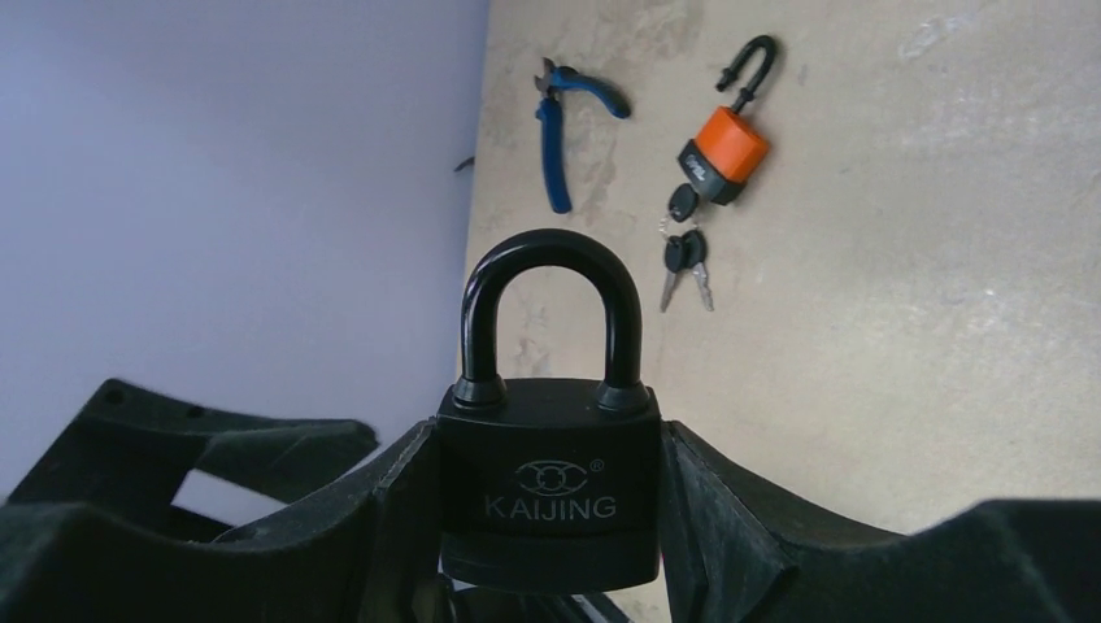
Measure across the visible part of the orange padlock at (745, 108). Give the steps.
Real span ≈ 9.1 cm
Opposite edges: (699, 199), (777, 49)
Span in pixels = √((777 - 699)² + (199 - 49)²) = 169 px
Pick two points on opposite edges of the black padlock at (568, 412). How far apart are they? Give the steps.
Real span ≈ 5.0 cm
Opposite edges: (439, 412), (658, 412)
Span in pixels = 658 - 439 = 219 px
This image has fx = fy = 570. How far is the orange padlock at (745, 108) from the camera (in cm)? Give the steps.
Distance = focal length · real span / span in pixels = 570 · 9.1 / 169 = 30.7 cm
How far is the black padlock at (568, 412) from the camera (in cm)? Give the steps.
Distance = focal length · real span / span in pixels = 570 · 5.0 / 219 = 13.0 cm
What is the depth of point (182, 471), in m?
0.25
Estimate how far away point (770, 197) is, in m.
0.32
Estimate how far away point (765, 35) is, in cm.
32.0
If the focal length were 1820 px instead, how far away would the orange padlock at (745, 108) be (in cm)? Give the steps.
Distance = focal length · real span / span in pixels = 1820 · 9.1 / 169 = 98.0 cm
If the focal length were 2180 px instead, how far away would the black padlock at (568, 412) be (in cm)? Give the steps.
Distance = focal length · real span / span in pixels = 2180 · 5.0 / 219 = 49.8 cm
